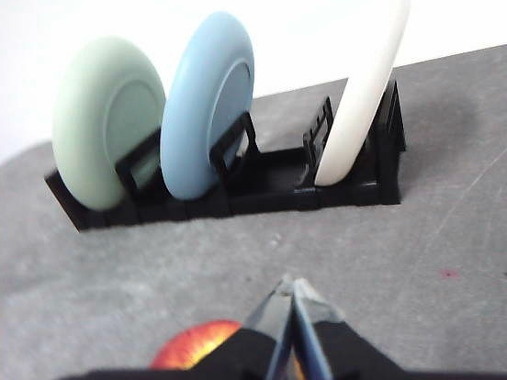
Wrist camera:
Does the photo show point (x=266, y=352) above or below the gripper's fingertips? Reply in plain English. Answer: In the photo, point (x=266, y=352) is below the gripper's fingertips.
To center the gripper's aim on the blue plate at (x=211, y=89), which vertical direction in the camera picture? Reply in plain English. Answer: Up, in its own frame.
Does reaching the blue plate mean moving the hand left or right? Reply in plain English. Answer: Left, as far as I can tell.
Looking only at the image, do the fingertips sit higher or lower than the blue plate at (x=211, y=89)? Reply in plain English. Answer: The fingertips are lower in the image.
